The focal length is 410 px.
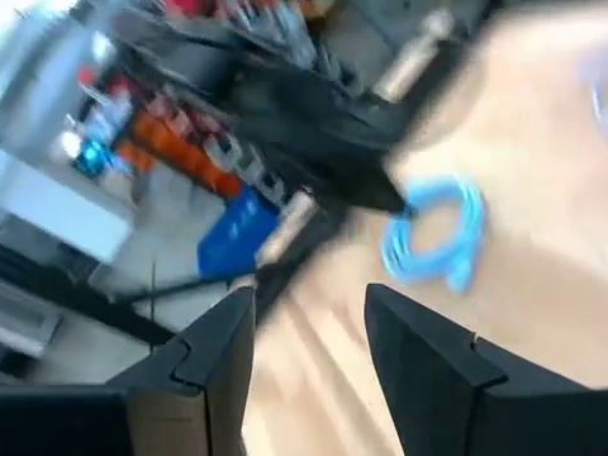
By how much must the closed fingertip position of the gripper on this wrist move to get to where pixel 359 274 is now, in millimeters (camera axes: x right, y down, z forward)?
(74, 46, 471)

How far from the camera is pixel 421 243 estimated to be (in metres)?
0.521

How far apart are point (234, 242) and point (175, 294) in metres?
1.677

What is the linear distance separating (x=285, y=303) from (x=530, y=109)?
0.438 metres

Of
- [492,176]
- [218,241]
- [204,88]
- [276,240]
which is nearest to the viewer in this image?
[204,88]

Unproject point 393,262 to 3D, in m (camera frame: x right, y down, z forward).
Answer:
(0.114, 0.045, 0.539)

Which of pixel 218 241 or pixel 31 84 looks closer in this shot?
pixel 218 241

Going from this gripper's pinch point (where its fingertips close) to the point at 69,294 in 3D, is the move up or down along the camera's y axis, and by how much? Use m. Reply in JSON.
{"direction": "down", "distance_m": 0.079}

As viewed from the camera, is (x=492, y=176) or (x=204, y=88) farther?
(x=492, y=176)

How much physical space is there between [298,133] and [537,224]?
0.256 metres

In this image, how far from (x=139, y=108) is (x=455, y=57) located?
2020 mm

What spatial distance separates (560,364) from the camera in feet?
1.093

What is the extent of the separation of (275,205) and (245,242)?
11.42 inches

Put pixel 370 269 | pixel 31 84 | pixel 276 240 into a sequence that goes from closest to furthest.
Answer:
pixel 370 269 < pixel 276 240 < pixel 31 84

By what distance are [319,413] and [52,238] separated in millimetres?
5168

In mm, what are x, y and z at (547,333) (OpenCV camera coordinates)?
(200, 87, 352)

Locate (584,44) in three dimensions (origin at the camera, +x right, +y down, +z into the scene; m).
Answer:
(0.318, -0.209, 0.491)

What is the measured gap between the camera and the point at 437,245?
0.498m

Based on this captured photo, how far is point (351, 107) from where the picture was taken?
0.329 meters

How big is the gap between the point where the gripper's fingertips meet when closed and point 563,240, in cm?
36.0

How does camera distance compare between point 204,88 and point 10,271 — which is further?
point 10,271

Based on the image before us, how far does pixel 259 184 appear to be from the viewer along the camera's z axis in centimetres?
235.6

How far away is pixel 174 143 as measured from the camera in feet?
7.872

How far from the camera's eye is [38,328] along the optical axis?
4.663m

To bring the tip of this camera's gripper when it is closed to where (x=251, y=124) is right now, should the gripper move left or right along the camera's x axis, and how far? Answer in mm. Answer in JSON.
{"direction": "left", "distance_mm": 46}

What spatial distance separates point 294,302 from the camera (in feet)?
2.185

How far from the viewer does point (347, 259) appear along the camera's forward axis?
61.9cm
